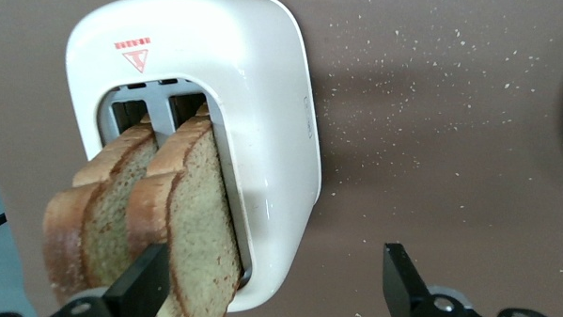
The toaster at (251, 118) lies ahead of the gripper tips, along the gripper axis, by 0.057 metres.
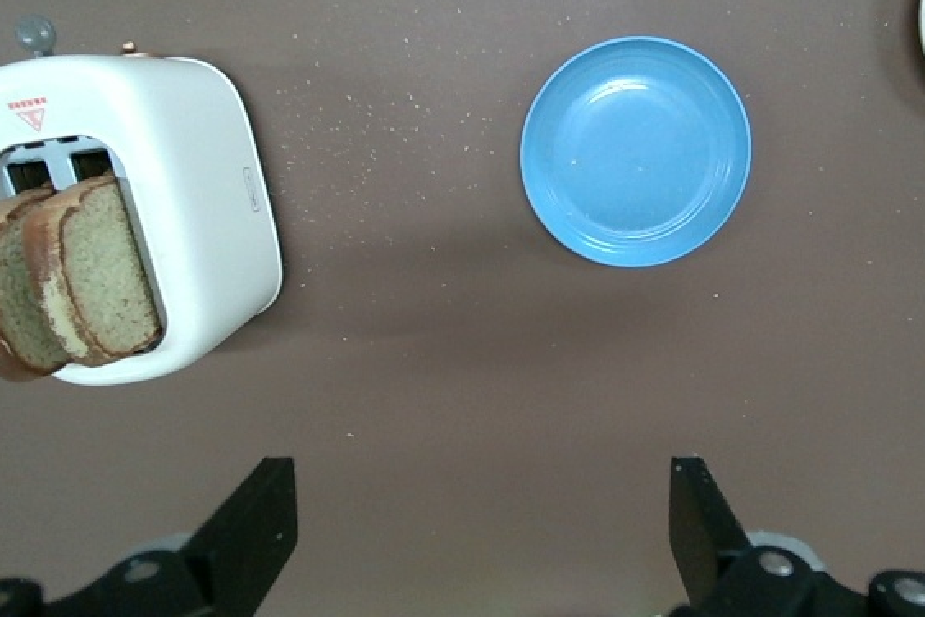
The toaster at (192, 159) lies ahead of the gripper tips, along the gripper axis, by 0.286 metres.
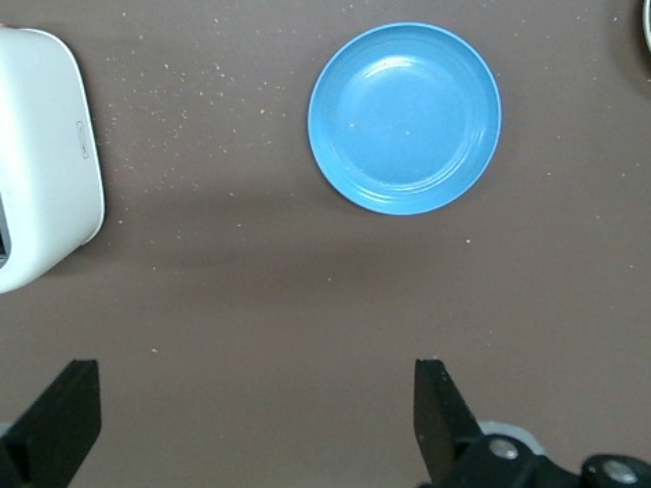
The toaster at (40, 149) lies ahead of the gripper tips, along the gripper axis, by 0.284 metres.
